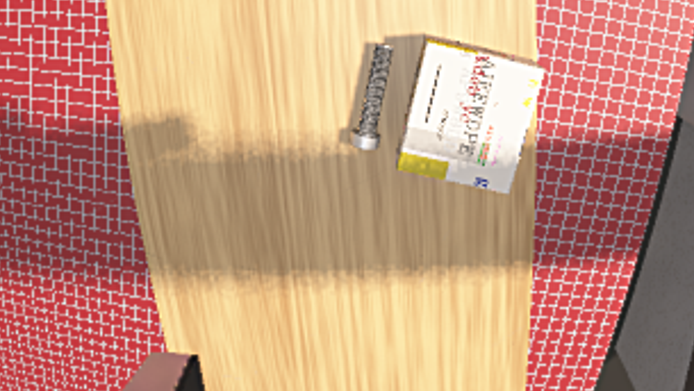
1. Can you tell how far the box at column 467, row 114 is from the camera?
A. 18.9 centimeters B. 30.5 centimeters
B
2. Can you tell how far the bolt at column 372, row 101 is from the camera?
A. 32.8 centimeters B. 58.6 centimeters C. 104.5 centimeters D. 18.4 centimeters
A
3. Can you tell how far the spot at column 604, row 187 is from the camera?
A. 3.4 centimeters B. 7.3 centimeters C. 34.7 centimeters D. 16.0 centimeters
C
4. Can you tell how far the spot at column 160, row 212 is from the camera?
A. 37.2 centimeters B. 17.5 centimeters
A
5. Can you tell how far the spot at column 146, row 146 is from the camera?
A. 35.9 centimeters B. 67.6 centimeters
A
